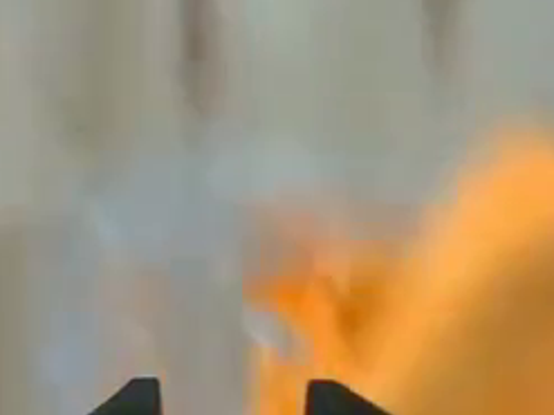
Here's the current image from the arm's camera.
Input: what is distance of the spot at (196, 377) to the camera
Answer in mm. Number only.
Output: 305
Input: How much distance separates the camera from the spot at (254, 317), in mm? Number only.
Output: 305
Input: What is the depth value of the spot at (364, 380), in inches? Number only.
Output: 11.5
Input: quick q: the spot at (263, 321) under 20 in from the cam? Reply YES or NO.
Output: YES
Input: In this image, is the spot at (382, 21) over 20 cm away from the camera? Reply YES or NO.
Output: YES
